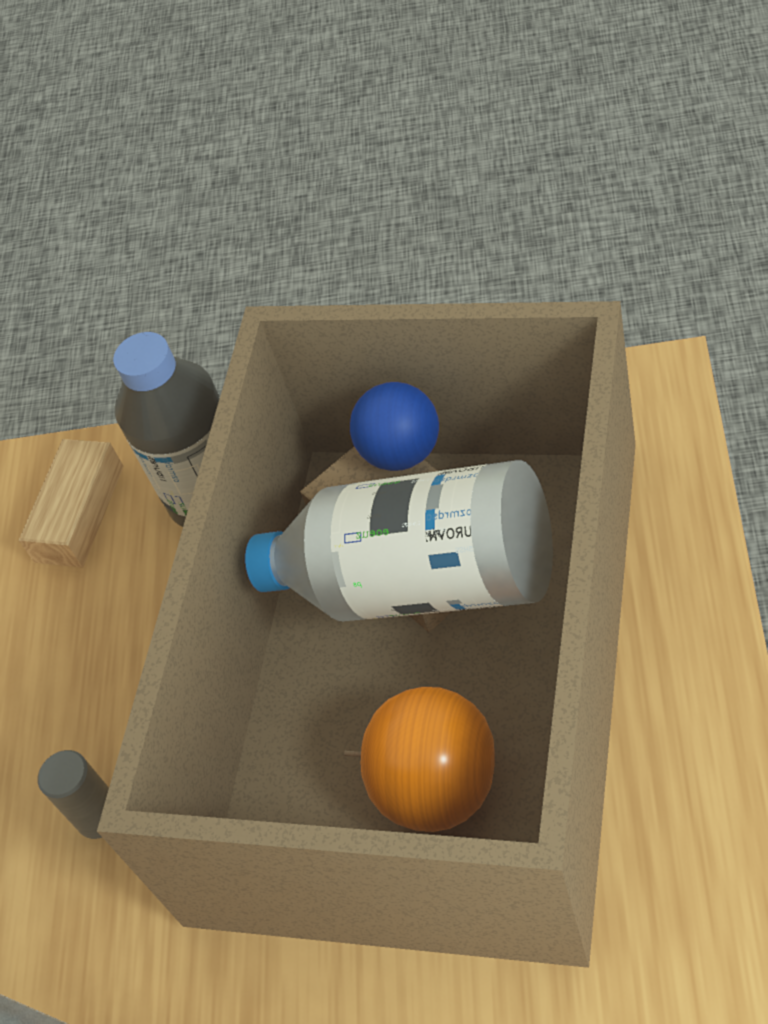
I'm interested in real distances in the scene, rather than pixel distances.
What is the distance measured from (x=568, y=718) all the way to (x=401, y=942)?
0.503ft

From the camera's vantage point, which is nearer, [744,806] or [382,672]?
[744,806]

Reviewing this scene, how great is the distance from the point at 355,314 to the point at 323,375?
0.054 m

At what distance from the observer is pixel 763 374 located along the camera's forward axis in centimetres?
175.7

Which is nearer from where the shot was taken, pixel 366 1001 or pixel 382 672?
pixel 366 1001

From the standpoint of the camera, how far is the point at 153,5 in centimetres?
243.3

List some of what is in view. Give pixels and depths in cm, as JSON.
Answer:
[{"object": "ball", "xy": [394, 426], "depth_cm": 76.7}]

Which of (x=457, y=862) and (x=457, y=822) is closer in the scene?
(x=457, y=862)

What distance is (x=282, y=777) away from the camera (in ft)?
2.514

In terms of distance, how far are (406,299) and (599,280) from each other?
9.86 inches

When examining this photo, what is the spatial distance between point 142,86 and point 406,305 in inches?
66.18

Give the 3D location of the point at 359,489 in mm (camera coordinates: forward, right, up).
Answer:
(722, -12, 11)

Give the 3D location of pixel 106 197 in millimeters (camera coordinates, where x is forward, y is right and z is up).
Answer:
(2182, -407, 461)

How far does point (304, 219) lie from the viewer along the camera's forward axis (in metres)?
2.069

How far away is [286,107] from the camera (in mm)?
2216

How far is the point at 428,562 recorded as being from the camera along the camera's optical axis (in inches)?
27.14

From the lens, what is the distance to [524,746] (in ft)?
2.457

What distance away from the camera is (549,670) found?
2.528ft
